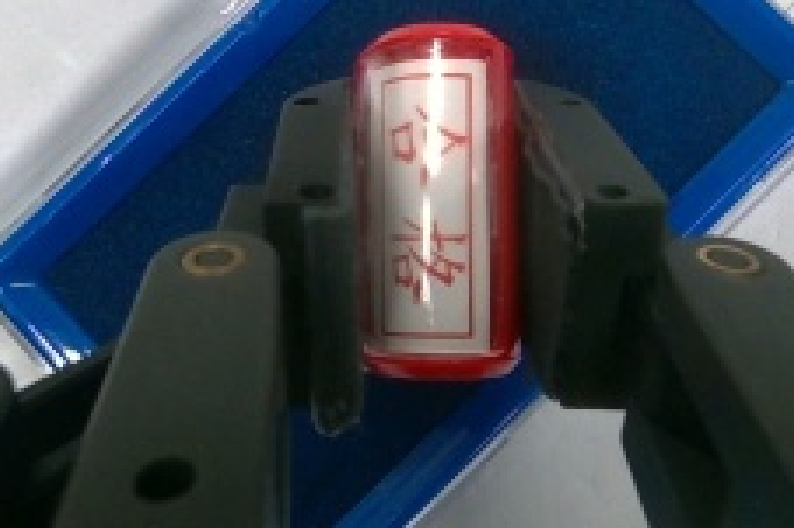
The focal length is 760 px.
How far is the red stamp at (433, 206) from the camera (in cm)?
10.3
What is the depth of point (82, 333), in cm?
13.1
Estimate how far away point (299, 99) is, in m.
0.110
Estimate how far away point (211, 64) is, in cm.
13.1
